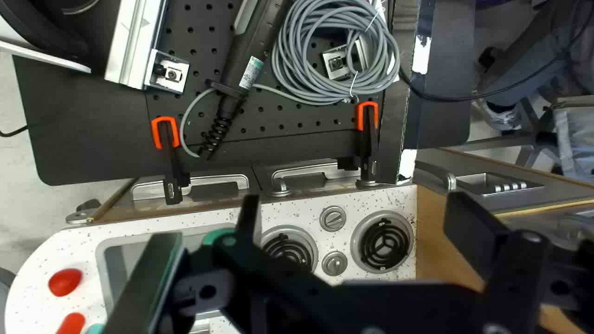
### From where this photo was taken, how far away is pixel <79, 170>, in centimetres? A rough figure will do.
54

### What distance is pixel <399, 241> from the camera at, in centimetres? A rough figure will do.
68

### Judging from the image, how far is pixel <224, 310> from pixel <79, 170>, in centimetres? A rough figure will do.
54

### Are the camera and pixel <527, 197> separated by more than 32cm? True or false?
True

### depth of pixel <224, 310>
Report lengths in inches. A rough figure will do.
4

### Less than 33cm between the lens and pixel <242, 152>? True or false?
False

